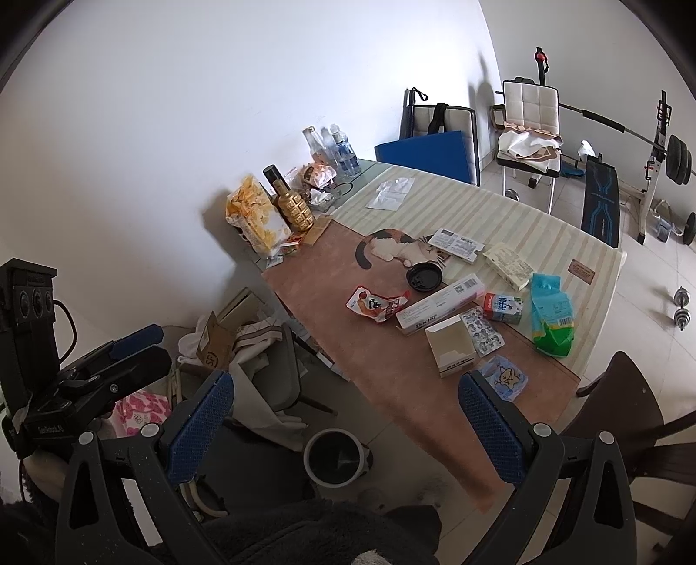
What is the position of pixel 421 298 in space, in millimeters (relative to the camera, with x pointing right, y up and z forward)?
(180, -7, 620)

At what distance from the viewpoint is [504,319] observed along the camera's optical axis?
1.605 feet

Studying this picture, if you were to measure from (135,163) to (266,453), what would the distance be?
3.964ft

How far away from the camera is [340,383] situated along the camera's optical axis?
1.322 meters

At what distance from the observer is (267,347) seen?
97.5 centimetres

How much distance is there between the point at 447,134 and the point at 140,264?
1.419 metres

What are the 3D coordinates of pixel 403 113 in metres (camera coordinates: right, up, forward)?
(0.307, 0.965, 1.165)

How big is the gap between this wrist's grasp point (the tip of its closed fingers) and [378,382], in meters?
0.442

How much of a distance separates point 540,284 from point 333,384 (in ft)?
3.586

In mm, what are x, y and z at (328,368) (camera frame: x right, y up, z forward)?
(-88, -391, 1395)

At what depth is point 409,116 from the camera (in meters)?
1.158

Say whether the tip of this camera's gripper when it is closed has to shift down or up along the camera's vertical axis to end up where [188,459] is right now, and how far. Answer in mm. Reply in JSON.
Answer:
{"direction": "down", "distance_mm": 21}

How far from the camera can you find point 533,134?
1.127 metres

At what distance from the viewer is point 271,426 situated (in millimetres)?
943

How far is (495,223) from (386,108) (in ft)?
2.895

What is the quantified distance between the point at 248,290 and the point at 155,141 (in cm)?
75.8

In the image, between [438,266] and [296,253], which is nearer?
[438,266]

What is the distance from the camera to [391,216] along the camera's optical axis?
825 millimetres

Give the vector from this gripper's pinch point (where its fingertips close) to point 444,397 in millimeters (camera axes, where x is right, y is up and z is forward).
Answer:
(192, -161, 341)

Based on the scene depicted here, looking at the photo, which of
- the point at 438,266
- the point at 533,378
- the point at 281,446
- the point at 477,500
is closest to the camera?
the point at 477,500

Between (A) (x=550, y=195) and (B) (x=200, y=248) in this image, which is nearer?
(B) (x=200, y=248)

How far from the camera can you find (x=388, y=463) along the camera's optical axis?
1.002 metres

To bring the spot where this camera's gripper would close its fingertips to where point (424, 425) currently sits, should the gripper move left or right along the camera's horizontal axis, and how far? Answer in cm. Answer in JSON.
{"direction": "right", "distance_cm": 15.0}

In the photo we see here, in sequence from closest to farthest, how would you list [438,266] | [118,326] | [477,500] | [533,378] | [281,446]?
[477,500] < [533,378] < [438,266] < [118,326] < [281,446]

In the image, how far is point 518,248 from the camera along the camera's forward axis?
57.8cm

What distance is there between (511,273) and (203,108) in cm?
106.3

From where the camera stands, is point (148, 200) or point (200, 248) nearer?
point (148, 200)
